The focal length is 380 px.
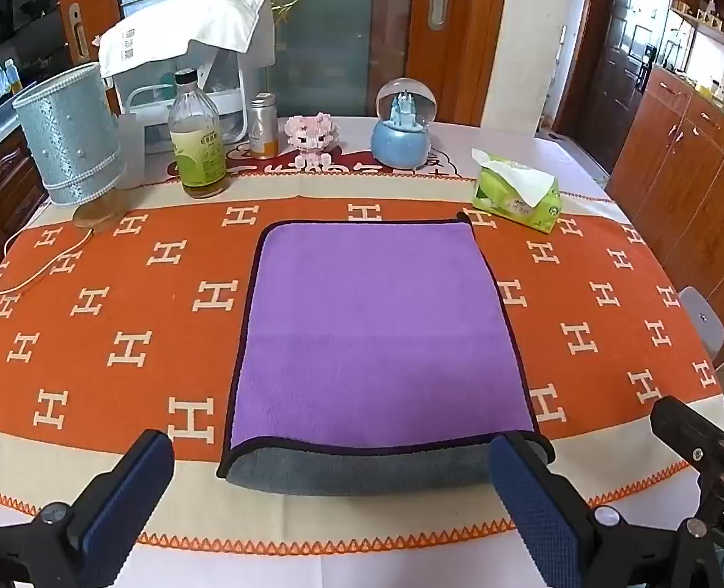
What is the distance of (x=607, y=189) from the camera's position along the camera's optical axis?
6.590ft

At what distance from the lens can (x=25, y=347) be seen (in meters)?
0.326

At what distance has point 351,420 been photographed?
320 mm

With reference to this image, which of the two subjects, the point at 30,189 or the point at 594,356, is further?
the point at 30,189

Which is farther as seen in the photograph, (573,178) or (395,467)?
(573,178)

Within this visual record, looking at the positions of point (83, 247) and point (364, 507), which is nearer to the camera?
point (364, 507)

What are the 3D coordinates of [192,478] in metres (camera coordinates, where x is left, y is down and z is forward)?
(0.143, 0.157, 0.270)

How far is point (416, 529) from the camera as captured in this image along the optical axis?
10.35 inches

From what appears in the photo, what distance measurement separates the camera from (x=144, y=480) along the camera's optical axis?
0.249 ft

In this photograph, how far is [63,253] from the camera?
41.8 centimetres

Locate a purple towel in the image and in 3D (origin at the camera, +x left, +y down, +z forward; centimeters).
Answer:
(378, 335), at (-1.7, 4.2, 38.2)

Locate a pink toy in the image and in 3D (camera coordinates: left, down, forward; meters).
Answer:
(311, 137), at (0.077, -0.255, 0.569)

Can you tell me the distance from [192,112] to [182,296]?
0.841 feet

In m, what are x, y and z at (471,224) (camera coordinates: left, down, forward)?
(-0.159, -0.102, 0.525)

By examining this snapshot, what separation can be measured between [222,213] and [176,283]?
0.463ft

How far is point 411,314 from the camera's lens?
40.5 cm

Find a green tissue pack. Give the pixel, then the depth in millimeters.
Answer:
[516,195], 505 millimeters

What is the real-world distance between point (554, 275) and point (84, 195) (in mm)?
662

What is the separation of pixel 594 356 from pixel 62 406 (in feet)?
2.001

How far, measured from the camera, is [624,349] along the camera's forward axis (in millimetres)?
405

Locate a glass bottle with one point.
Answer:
(198, 140)

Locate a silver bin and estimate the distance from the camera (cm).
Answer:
[73, 140], 35.1 cm

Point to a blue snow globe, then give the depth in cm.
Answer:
[403, 124], 57.2 cm
